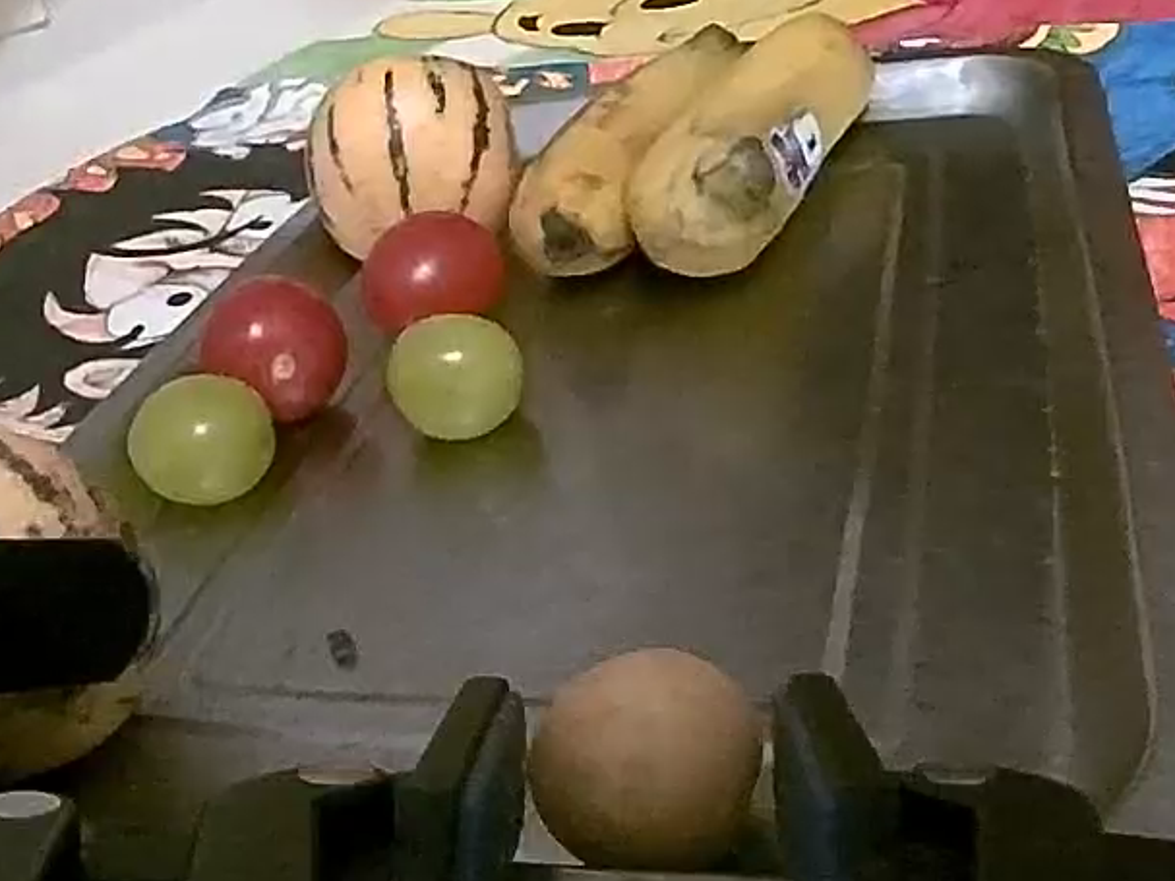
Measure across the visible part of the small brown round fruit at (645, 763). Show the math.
True span ~ 2.2 cm
Edges: (640, 867), (651, 649)
Span in the image = sqrt((651 - 640)**2 + (867 - 649)**2) = 218 px
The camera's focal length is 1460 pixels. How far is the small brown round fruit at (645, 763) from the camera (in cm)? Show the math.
Depth = focal length * true span / span in the image = 1460 * 2.2 / 218 = 14.7 cm
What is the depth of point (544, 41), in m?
0.53
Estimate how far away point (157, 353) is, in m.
0.30
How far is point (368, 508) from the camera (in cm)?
25.4
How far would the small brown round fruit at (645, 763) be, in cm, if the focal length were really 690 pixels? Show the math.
Depth = focal length * true span / span in the image = 690 * 2.2 / 218 = 7.0 cm
